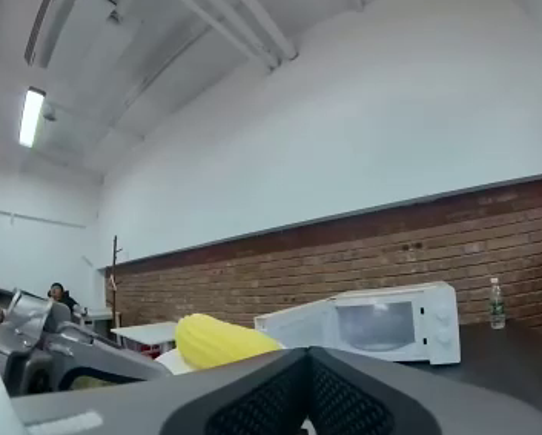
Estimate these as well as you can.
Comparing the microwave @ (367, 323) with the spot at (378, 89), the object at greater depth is the spot at (378, 89).
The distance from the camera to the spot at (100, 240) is 359 centimetres.
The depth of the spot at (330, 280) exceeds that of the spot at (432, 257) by 31 centimetres.
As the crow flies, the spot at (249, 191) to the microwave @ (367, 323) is 117 centimetres.
